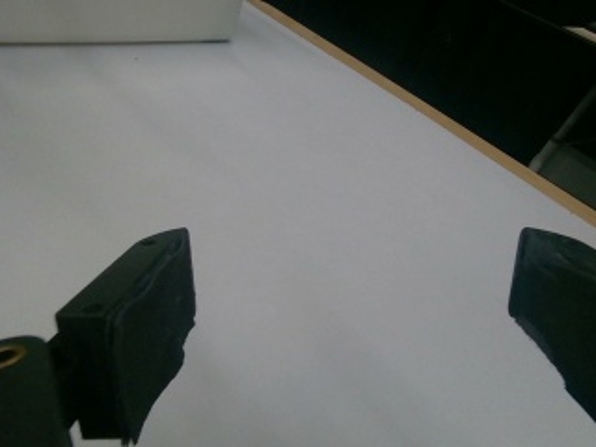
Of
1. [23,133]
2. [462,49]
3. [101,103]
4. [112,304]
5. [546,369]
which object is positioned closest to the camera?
[112,304]

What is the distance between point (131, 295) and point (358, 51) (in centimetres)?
172.3

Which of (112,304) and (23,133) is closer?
(112,304)

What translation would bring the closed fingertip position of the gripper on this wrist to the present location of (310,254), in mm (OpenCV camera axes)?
(-6, 12, 133)

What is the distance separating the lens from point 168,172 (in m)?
0.264

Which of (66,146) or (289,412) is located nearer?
(289,412)

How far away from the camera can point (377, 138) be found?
387mm

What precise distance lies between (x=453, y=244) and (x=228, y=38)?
1.090 ft

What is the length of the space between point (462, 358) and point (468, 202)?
0.168 metres

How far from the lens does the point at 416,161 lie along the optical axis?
37.5 centimetres

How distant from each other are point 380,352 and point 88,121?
0.782 feet

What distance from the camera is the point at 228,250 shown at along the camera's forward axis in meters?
0.228

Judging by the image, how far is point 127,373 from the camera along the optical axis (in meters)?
0.066

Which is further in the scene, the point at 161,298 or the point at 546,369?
the point at 546,369

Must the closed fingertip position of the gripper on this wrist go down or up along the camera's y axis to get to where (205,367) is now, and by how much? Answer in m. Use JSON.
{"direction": "down", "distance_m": 0.055}

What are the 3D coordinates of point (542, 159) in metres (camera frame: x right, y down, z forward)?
(0.950, -0.249, 1.519)

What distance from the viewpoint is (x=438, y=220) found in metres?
0.311

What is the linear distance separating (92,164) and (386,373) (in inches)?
8.11

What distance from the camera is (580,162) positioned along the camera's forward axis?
4.862 feet

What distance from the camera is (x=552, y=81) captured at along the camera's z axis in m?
1.440

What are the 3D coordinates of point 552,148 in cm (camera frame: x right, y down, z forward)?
(97.2, -28.8, 149.5)

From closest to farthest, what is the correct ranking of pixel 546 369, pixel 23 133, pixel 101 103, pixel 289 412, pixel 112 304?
1. pixel 112 304
2. pixel 289 412
3. pixel 546 369
4. pixel 23 133
5. pixel 101 103

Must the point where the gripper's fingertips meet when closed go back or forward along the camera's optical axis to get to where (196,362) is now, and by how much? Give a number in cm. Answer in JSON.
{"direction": "forward", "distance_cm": 6.4}

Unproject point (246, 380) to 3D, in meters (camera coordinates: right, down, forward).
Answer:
(-0.022, 0.068, 0.176)

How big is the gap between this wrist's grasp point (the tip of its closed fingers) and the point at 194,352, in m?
0.102

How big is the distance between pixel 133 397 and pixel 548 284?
0.082 m

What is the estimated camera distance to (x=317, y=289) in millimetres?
226
